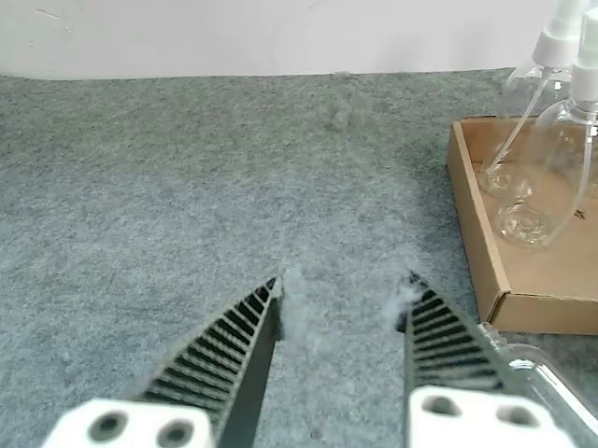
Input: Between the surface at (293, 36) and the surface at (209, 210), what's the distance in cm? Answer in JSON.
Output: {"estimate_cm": 21.2}
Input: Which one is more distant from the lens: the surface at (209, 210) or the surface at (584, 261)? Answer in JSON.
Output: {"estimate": "surface at (209, 210)"}
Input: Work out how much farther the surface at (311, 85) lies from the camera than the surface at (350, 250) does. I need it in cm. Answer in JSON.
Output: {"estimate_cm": 14.2}
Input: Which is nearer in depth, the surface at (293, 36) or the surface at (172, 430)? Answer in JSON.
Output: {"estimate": "surface at (172, 430)"}
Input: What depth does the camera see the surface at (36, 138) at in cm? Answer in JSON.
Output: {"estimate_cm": 41.3}
